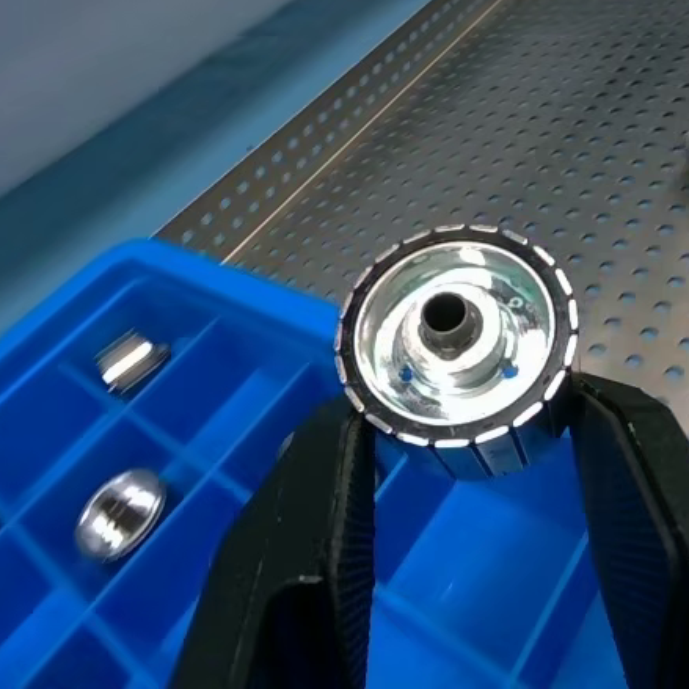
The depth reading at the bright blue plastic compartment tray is 192 millimetres.
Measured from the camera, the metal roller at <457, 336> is 95 millimetres away.
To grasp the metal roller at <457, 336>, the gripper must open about 37 millimetres.
